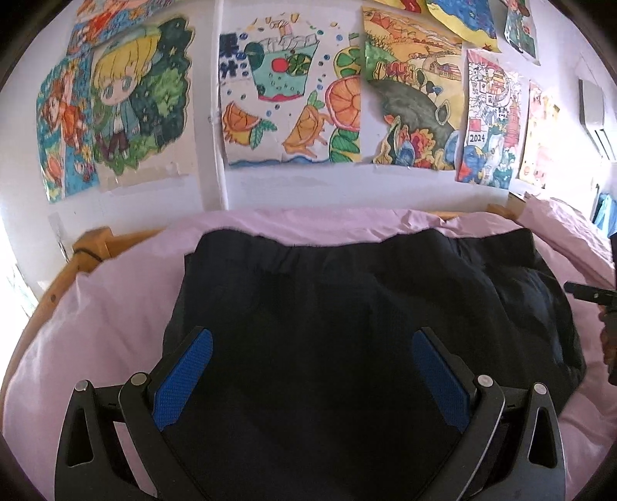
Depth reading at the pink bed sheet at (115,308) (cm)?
20.5
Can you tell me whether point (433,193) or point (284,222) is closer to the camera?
point (284,222)
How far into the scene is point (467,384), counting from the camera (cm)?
6.0
